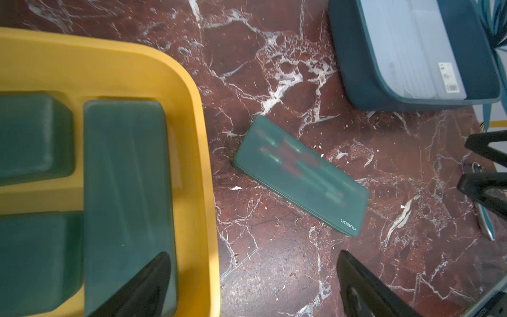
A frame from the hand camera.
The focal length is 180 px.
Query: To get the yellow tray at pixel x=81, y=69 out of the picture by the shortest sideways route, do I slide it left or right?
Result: left
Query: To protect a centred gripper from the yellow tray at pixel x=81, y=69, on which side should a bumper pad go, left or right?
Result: left
